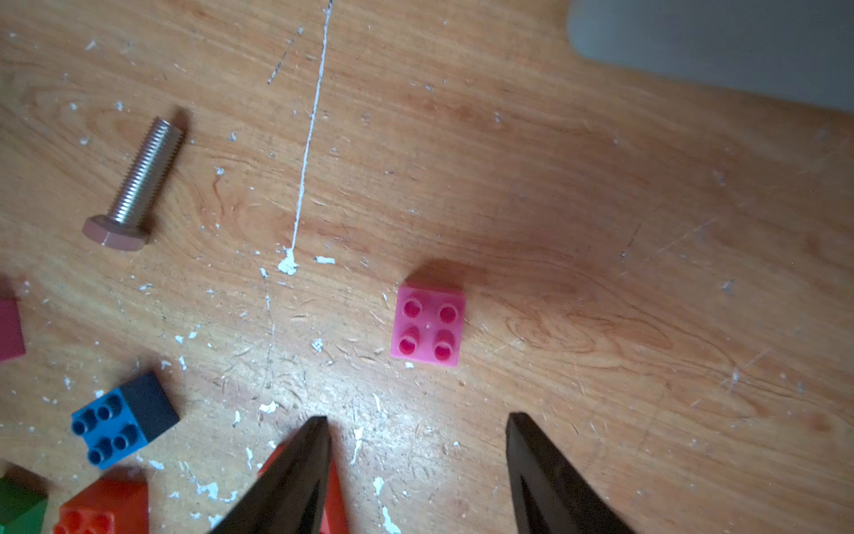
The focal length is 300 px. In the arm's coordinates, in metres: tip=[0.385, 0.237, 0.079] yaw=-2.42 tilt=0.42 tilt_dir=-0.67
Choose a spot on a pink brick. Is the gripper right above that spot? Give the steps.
Pink brick: at (431, 310)
Where the gripper would land: (429, 356)
Error right in the image ≈ 0.002 m
Error up in the image ≈ 0.028 m
Image right, in the arm's axes = (cos(yaw), sin(yaw)) = (cos(-2.42), sin(-2.42)) = (-0.751, -0.661)
Image up, in the arm's axes = (-sin(yaw), cos(yaw)) = (0.661, -0.751)
Move = error right * image right + error up * image up = 0.002 * (-0.751, -0.661) + 0.028 * (0.661, -0.751) = (0.017, -0.022) m
New position = tip + move = (0.385, 0.237) + (0.017, -0.022) = (0.402, 0.215) m
Distance to move = sqrt(0.017^2 + (-0.022)^2) = 0.028 m
Lined up (within 0.02 m)? 0.028 >= 0.02, so no
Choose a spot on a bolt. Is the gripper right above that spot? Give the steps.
Bolt: at (117, 230)
Where the gripper would land: (429, 356)
Error right in the image ≈ -0.155 m
Error up in the image ≈ 0.060 m
Image right, in the arm's axes = (cos(yaw), sin(yaw)) = (cos(-2.42), sin(-2.42)) = (-0.751, -0.661)
Image up, in the arm's axes = (-sin(yaw), cos(yaw)) = (0.661, -0.751)
Move = error right * image right + error up * image up = -0.155 * (-0.751, -0.661) + 0.060 * (0.661, -0.751) = (0.156, 0.057) m
New position = tip + move = (0.385, 0.237) + (0.156, 0.057) = (0.541, 0.294) m
Distance to move = sqrt(0.156^2 + 0.057^2) = 0.166 m
Lined up (within 0.02 m)? 0.166 >= 0.02, so no
